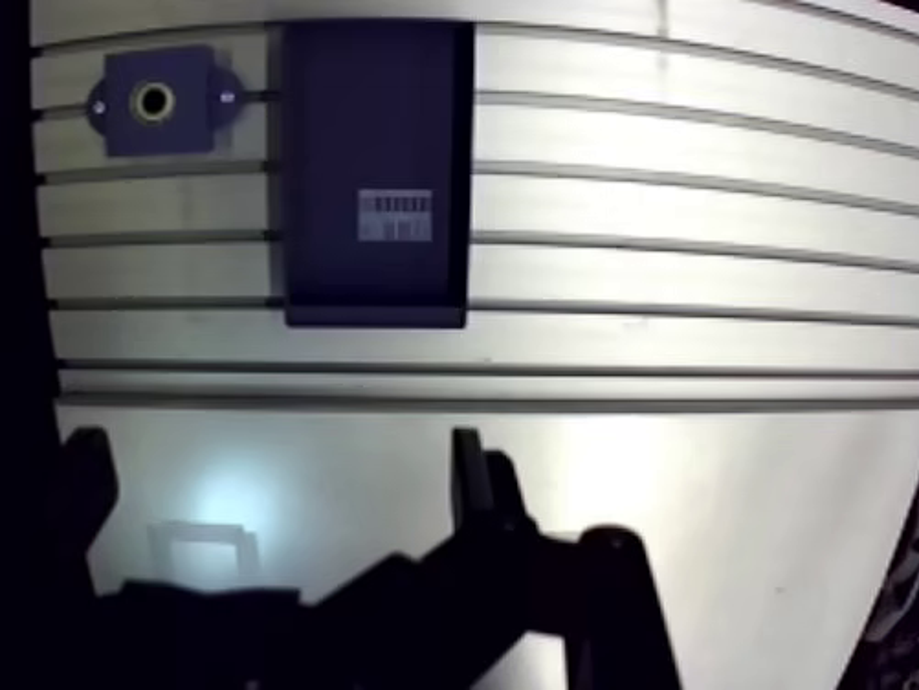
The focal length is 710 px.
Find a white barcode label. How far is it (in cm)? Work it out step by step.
Pixel: (395, 210)
Opposite edges: (358, 215), (430, 215)
Apparent size = 430 - 358 = 72 px
Physical size ≈ 5.0 cm
Distance = focal length * physical size / apparent size = 710 * 5.0 / 72 = 49.3 cm
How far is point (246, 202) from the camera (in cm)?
48.5
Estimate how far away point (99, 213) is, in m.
0.486
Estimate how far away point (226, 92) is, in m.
0.449
